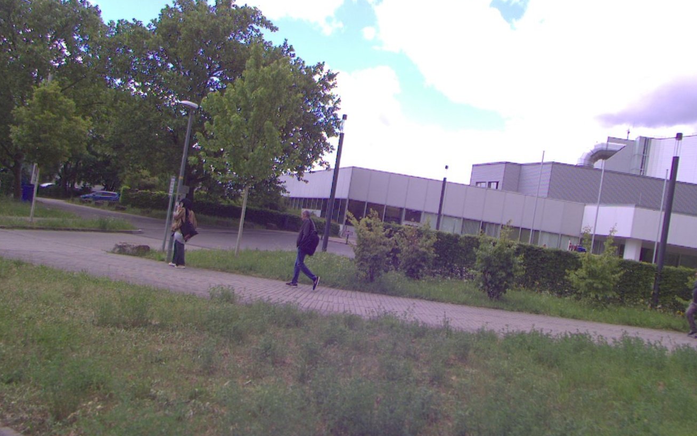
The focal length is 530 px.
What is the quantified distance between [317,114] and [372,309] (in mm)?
27660

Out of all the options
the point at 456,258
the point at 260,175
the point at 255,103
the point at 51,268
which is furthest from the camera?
the point at 456,258

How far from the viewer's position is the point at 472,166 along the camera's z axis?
187 feet

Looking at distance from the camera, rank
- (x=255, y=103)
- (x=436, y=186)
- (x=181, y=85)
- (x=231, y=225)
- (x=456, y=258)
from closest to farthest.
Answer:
(x=255, y=103), (x=456, y=258), (x=181, y=85), (x=231, y=225), (x=436, y=186)

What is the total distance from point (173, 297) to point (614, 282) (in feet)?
40.0

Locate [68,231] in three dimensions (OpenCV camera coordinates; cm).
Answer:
(-1060, 53, 2095)

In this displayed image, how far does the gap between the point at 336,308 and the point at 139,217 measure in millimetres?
26948

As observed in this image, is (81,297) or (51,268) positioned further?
(51,268)

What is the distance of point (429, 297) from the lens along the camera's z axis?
1289 centimetres

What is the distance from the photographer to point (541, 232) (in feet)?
141

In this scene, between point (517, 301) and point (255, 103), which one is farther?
point (255, 103)

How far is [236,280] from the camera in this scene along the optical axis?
12.2 meters

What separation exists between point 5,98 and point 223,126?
26.6 meters

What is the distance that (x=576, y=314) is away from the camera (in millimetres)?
12947

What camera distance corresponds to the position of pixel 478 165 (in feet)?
184

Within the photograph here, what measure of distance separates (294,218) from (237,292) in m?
29.5

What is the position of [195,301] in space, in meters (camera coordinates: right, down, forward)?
(-2.27, 1.21, 8.06)

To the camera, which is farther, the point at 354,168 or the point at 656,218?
the point at 354,168

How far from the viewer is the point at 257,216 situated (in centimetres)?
4022

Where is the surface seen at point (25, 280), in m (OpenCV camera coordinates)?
(-4.90, 0.92, 8.43)

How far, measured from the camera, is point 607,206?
40268 millimetres

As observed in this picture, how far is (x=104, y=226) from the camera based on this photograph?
22459 millimetres

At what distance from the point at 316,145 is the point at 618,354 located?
29362 mm
